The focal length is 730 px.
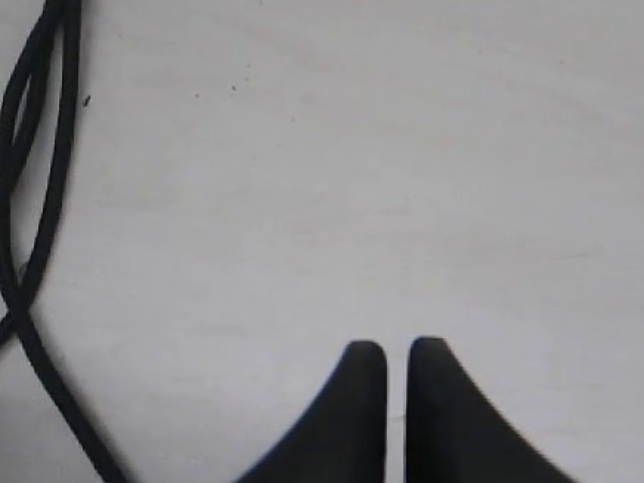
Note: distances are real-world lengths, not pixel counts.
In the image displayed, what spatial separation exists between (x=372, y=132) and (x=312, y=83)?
1.40 inches

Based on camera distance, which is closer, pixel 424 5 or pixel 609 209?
pixel 609 209

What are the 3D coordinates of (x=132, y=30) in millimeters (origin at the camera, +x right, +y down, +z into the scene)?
(-85, -95, 333)

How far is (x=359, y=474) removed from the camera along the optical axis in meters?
0.076

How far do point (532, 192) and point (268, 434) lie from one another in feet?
0.487

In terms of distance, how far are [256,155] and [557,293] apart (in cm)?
14.0

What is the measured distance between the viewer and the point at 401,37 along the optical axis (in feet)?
1.088

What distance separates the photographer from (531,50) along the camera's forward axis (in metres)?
0.329

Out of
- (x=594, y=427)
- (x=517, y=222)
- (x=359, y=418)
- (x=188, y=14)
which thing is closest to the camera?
(x=359, y=418)

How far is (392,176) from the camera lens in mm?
312

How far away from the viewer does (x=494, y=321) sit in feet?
0.961

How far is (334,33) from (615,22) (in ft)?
0.434

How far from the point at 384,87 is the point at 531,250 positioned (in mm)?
97

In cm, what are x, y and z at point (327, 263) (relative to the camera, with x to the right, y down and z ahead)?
(0.2, 0.9, 30.1)

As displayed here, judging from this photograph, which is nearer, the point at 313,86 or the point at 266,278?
the point at 266,278

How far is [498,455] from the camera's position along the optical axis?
7.9 cm

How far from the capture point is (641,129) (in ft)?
1.041

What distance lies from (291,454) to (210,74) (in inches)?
10.56

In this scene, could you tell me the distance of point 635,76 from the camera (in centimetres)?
32.5

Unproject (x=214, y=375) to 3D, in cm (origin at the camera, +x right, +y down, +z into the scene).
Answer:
(-4.1, 5.2, 28.8)

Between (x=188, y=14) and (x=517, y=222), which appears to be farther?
(x=188, y=14)

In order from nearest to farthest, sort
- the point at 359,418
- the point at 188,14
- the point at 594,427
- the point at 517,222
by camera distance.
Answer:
the point at 359,418 < the point at 594,427 < the point at 517,222 < the point at 188,14

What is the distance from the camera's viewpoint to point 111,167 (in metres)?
0.314
